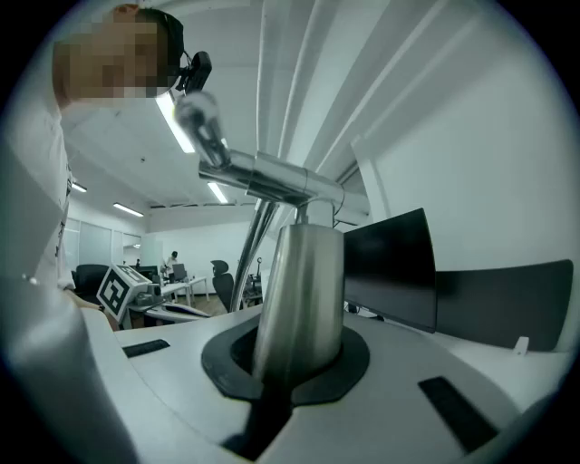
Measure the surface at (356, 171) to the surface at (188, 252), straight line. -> 4.61 m
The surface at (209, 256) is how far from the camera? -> 3.73 m
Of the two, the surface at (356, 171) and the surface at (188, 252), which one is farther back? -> The surface at (188, 252)
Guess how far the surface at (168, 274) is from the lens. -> 2.54 m
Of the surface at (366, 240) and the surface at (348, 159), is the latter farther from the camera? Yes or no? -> Yes
